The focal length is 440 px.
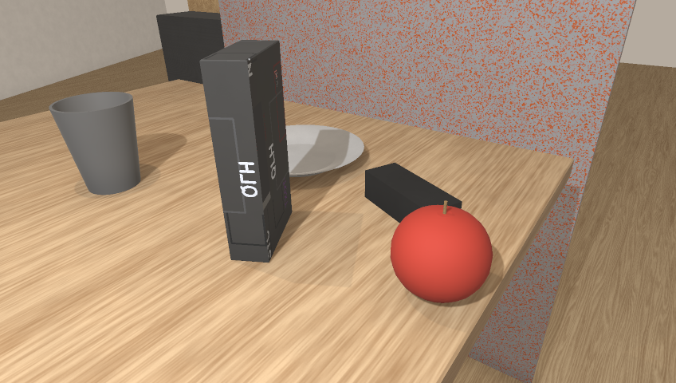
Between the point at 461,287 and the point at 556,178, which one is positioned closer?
the point at 461,287

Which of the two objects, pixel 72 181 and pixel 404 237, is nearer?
pixel 404 237

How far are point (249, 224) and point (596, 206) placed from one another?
5.562 ft

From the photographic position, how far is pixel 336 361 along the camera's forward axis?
302mm

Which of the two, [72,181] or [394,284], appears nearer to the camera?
[394,284]

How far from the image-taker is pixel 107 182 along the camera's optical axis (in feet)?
1.70

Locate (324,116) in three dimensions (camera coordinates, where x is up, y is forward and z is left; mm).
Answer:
(131, 777, 25)

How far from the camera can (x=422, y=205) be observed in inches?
16.64

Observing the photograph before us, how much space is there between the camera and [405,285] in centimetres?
34.0

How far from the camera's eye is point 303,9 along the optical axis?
3.140ft

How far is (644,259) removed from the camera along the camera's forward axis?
139.4cm

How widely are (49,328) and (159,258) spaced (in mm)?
101

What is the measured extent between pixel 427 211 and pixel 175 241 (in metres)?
0.25

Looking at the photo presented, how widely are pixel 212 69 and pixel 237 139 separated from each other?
5.5cm

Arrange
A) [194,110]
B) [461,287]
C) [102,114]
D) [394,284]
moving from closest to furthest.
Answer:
1. [461,287]
2. [394,284]
3. [102,114]
4. [194,110]

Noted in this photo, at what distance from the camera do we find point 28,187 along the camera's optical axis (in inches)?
21.59

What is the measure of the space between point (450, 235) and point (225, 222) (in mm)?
193

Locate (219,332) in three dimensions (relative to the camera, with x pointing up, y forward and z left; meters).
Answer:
(-0.104, 0.328, 0.088)

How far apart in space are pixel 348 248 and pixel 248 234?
0.314 feet

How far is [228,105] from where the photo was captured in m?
0.34

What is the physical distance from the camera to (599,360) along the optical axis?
3.445 feet

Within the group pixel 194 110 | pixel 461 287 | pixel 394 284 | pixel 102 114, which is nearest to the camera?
pixel 461 287

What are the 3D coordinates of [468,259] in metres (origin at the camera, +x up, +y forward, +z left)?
(-0.048, 0.313, -0.093)
